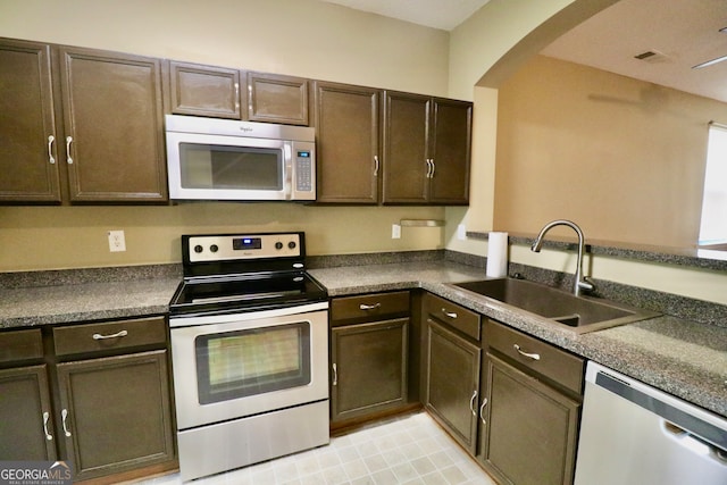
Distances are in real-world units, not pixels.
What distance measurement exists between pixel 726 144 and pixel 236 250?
6.37m

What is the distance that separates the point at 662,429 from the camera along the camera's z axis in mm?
915

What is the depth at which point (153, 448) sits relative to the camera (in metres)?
1.59

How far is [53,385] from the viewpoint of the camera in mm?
1424

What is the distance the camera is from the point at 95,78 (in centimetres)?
158

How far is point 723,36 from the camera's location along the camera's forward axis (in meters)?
2.63

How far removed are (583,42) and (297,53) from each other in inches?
90.7

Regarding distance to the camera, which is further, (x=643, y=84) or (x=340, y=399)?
(x=643, y=84)

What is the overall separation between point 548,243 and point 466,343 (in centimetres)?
74

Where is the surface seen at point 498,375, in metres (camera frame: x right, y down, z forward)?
(0.60, 0.60, 1.49)

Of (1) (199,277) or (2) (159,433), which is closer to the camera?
(2) (159,433)

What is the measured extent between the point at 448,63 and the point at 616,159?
7.27 feet

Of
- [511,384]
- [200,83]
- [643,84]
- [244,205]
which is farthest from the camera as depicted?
[643,84]

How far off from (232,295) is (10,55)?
4.67 feet

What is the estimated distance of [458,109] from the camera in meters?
2.30

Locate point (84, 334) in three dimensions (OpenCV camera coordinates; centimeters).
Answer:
(-119, 39, 142)

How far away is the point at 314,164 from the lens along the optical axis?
189 cm

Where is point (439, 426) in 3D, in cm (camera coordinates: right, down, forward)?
(47, 115, 208)

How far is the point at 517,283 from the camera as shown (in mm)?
1990

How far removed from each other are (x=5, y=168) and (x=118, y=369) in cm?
105

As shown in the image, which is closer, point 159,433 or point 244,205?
point 159,433

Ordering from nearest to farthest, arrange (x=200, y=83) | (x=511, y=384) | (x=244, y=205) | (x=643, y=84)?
1. (x=511, y=384)
2. (x=200, y=83)
3. (x=244, y=205)
4. (x=643, y=84)

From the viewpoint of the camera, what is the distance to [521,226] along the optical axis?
2992 millimetres
